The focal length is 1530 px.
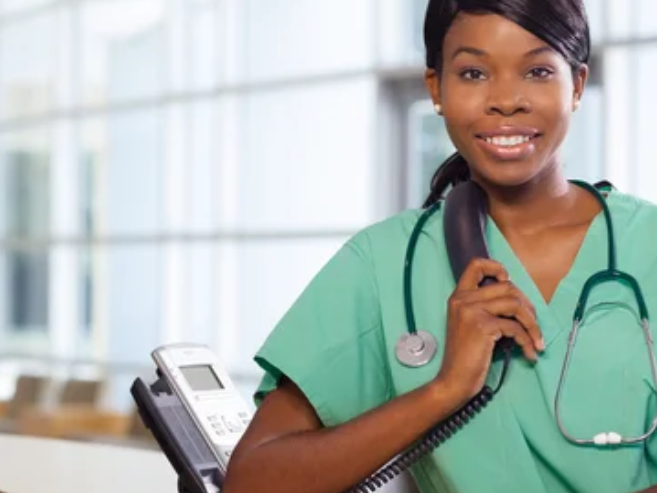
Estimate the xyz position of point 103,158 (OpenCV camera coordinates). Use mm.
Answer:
(-1383, -539, 9409)

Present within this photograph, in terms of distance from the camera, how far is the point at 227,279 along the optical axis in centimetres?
828

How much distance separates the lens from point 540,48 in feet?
5.51

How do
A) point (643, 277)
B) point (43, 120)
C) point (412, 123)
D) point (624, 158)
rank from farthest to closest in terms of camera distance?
point (43, 120) > point (412, 123) > point (624, 158) > point (643, 277)

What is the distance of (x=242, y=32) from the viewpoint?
813 cm

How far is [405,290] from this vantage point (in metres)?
1.76

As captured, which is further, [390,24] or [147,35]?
[147,35]

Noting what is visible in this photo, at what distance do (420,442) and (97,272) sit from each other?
800 centimetres

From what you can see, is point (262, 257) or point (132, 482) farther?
point (262, 257)

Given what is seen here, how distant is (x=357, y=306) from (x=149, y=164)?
7325 millimetres

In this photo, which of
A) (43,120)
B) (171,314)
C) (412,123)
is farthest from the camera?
(43,120)

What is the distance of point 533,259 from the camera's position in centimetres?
178

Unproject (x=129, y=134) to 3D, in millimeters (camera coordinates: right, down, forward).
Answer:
(-1188, -665, 9121)

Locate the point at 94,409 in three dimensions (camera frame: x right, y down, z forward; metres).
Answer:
(-1.25, 0.87, 8.12)

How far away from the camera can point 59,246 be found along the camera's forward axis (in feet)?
33.0

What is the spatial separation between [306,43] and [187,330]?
1.80 m

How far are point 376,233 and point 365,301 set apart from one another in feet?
0.28

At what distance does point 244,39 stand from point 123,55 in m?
1.33

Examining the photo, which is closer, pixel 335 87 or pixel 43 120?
pixel 335 87

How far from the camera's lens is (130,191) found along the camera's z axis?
30.0 ft

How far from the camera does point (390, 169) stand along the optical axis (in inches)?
287

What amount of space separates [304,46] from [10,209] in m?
4.01

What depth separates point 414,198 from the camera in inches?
285
